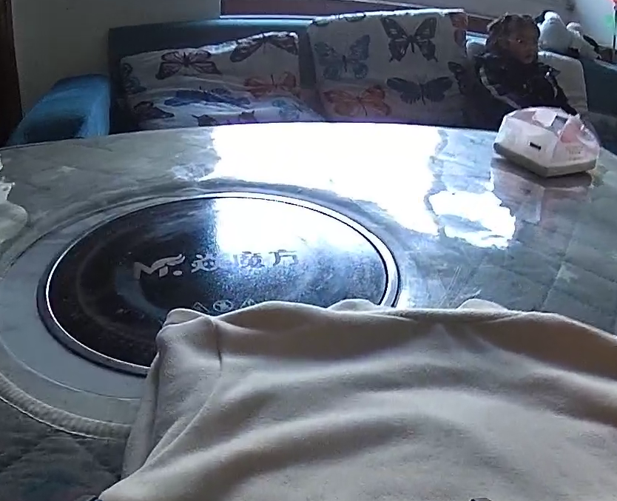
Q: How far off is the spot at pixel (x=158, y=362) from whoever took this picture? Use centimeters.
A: About 23.8cm.
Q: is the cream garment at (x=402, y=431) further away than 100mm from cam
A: Yes.
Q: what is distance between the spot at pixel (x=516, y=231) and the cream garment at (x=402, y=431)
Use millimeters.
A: About 288mm.
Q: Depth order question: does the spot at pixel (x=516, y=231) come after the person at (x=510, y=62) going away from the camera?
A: No.
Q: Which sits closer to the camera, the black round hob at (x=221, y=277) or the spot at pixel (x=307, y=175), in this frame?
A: The black round hob at (x=221, y=277).
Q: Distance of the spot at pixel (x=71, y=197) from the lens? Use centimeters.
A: About 45.8cm.
